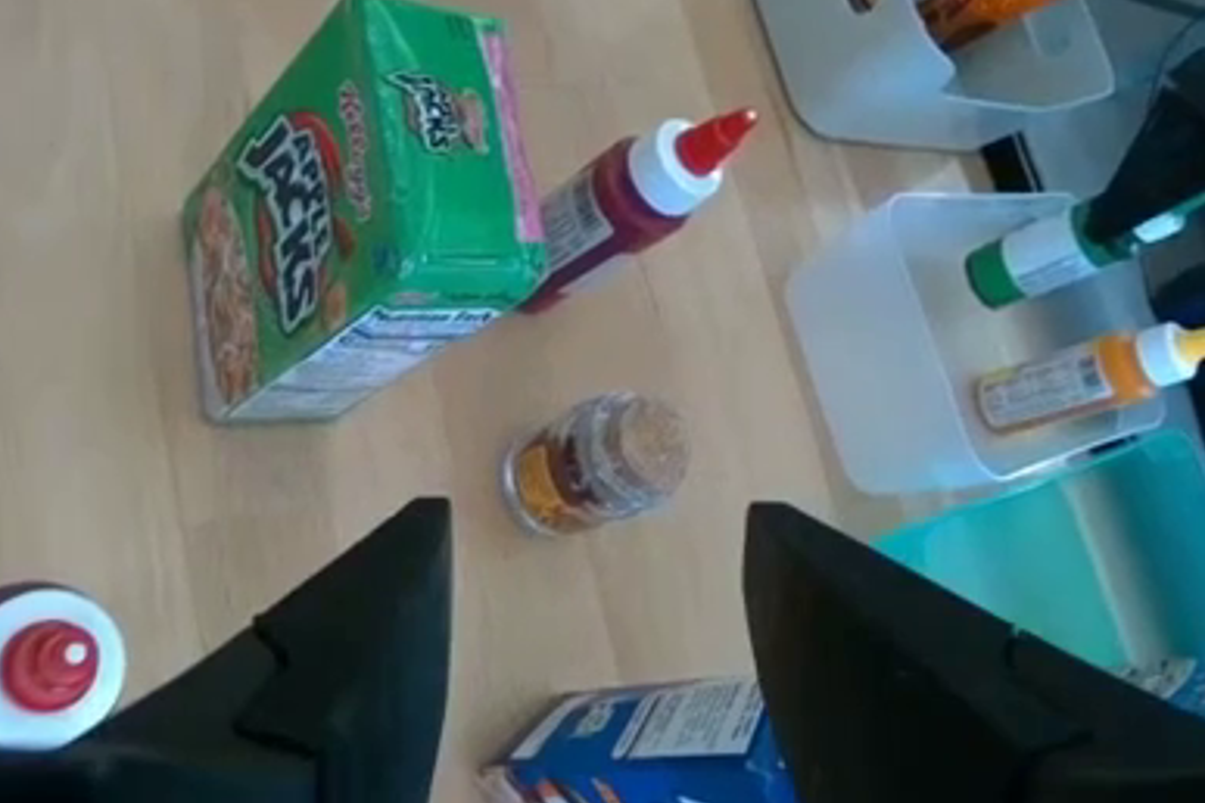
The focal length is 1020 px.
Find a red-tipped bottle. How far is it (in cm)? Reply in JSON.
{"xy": [627, 203], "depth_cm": 32.0}
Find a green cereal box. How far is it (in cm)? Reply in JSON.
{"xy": [365, 210], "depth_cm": 22.4}
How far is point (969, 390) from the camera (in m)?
0.53
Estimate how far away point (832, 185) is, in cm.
52.4
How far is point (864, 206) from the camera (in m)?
0.53
